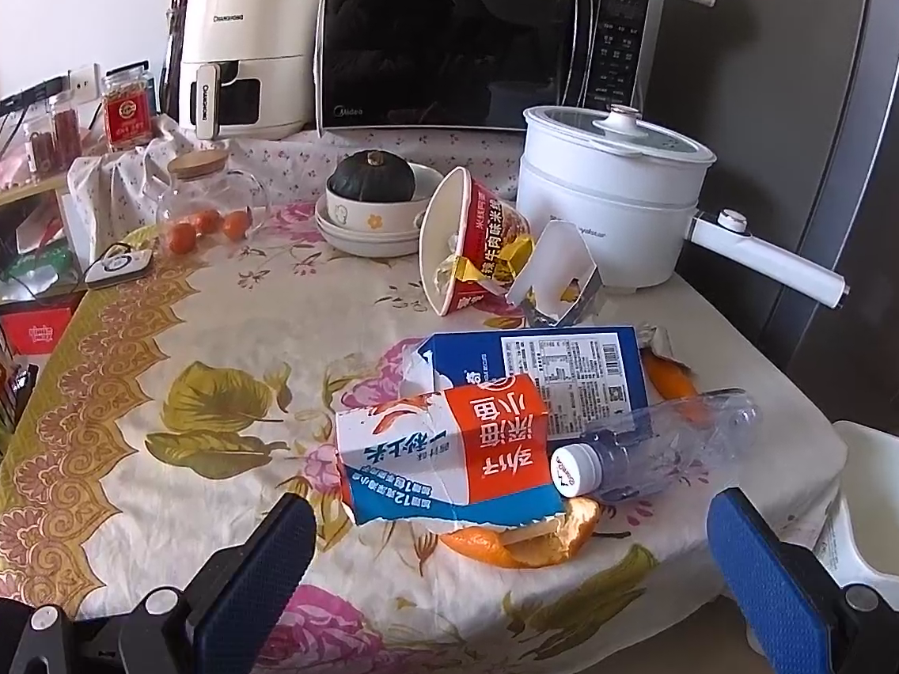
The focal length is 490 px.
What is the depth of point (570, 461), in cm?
28.8
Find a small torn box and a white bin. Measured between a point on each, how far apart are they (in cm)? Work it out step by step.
Small torn box: at (453, 459), depth ~ 29.1 cm
White bin: at (897, 537), depth ~ 50.0 cm
Offset across the image ~ 61.7 cm
Depth offset = 50.0 - 29.1 = 20.9 cm
Distance = sqrt(offset across the image**2 + depth offset**2) = sqrt(61.7**2 + 20.9**2) = 65.1 cm
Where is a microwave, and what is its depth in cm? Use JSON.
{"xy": [444, 41], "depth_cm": 55.6}
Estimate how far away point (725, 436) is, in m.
0.376
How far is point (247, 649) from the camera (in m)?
0.070
